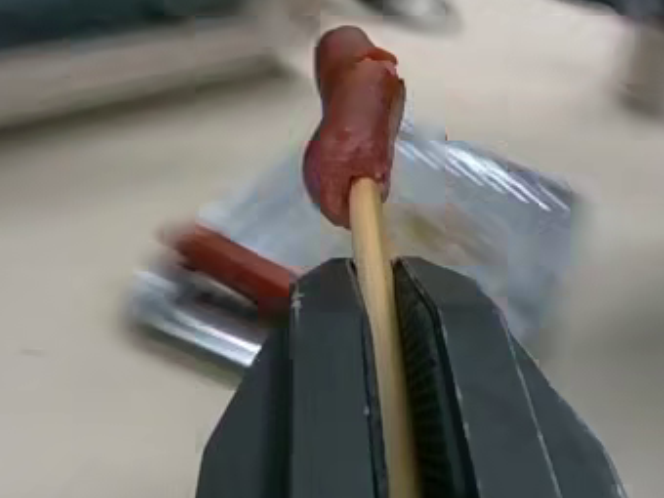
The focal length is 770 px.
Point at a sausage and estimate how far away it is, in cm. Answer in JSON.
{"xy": [362, 88], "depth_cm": 14.3}
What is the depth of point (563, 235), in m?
0.371
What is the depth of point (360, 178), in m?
0.126
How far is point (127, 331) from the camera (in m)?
0.276
